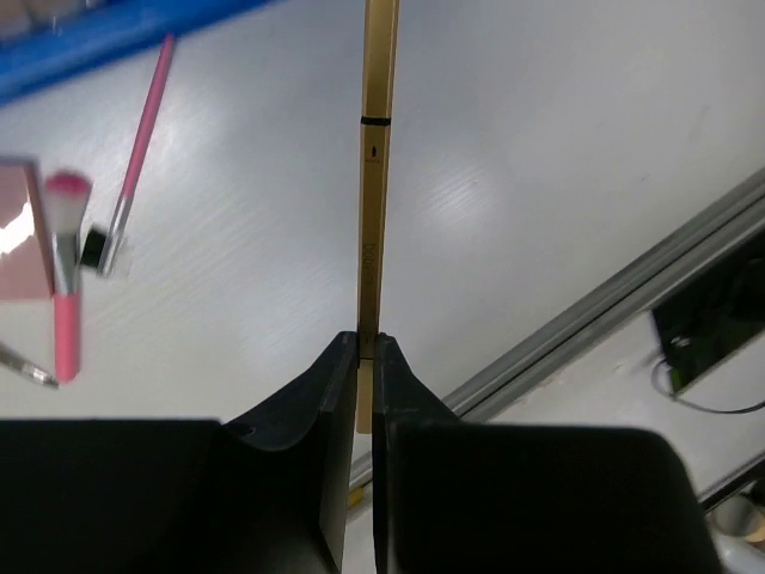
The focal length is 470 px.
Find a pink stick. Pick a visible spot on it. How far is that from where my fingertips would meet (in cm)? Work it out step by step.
Where the fingertips would meet: pixel (363, 344), depth: about 14.9 cm
Pink stick: pixel (165, 54), depth: about 23.3 cm
Forward = object depth - fingertip depth = 23.3 - 14.9 = 8.4 cm
Right of the fingertips: about -10.3 cm
Down from the fingertips: about -13.5 cm
Total distance = sqrt(forward^2 + right^2 + down^2) = sqrt(8.4^2 + (-10.3)^2 + (-13.5)^2) = 18.9 cm
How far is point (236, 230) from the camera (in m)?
0.277
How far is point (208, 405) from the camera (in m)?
0.316
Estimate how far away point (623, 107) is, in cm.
32.0
